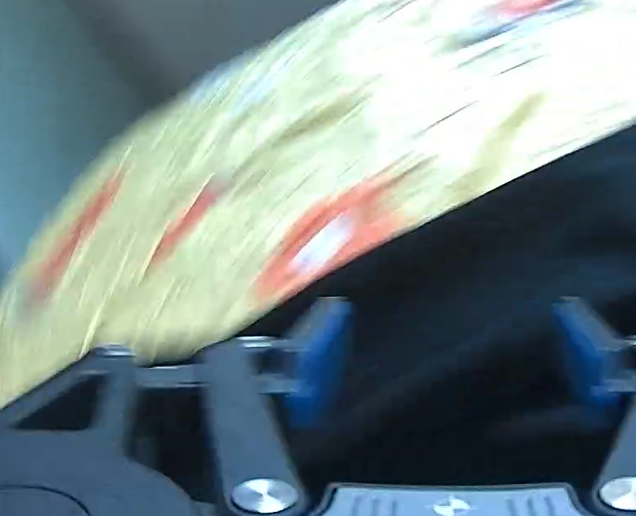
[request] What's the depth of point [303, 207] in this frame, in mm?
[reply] roughly 419 millimetres
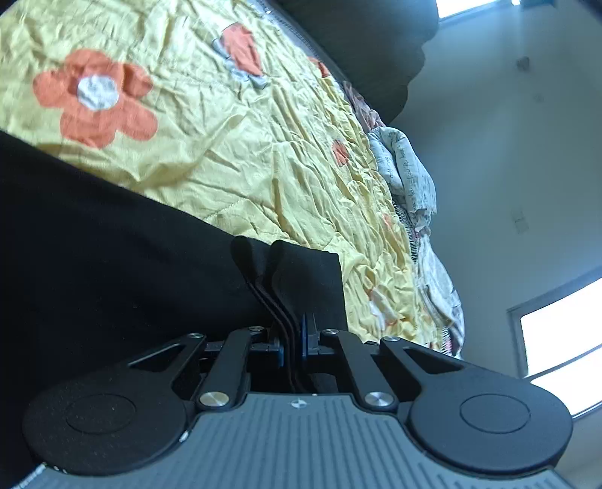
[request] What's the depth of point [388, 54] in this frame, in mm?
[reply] roughly 1358 millimetres
